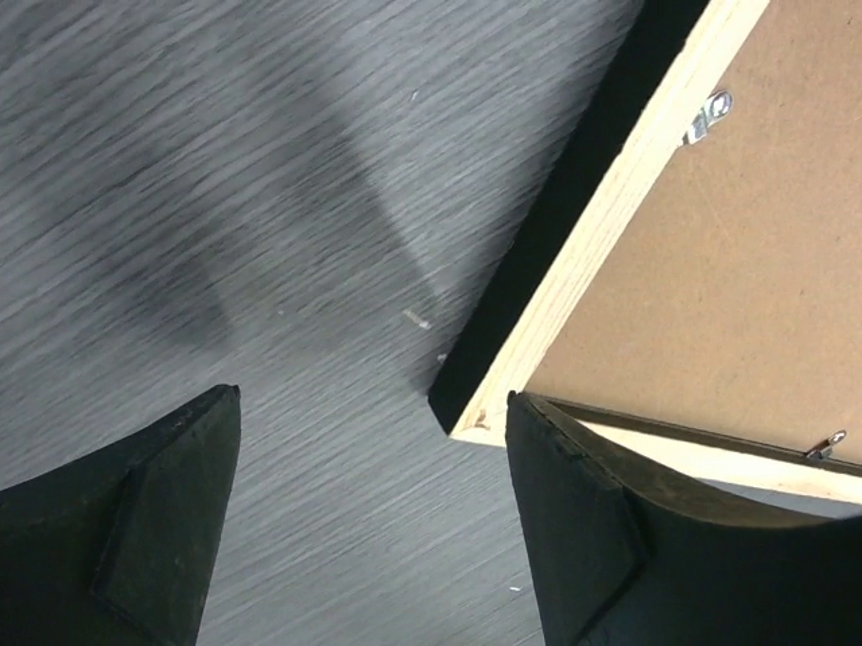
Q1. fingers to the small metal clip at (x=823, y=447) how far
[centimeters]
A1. 23.5 centimeters

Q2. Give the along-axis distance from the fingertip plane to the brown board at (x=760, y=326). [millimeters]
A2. 49 millimeters

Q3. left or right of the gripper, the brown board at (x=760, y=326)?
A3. Right

